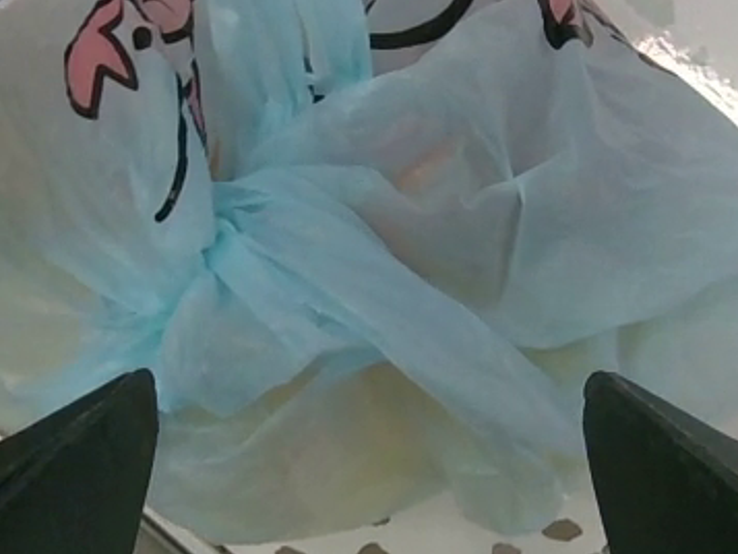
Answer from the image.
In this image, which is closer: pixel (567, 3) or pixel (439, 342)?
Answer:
Pixel (439, 342).
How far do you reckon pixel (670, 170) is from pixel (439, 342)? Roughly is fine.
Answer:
~7 cm.
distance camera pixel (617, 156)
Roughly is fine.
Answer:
~19 cm.
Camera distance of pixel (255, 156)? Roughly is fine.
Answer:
~19 cm.
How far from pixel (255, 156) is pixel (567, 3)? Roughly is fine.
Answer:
~9 cm.
